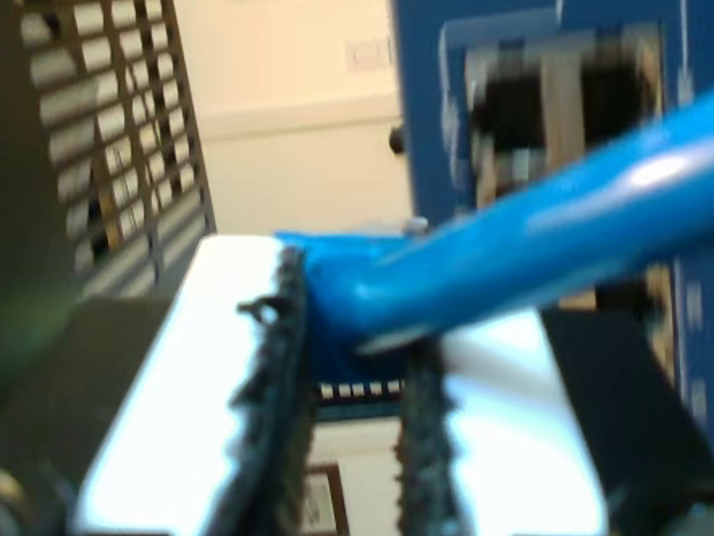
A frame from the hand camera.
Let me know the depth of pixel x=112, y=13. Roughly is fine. 444 millimeters
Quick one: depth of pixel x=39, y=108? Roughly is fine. 368 millimeters
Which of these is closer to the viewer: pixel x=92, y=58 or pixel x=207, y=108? pixel x=92, y=58
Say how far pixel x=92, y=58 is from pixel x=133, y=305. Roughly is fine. 348 millimeters
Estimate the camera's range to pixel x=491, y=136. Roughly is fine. 142 millimeters
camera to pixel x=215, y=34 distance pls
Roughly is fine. 2085 millimeters
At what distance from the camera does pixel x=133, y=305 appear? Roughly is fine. 94 millimeters
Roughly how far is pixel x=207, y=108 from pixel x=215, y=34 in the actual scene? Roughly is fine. 159 millimeters
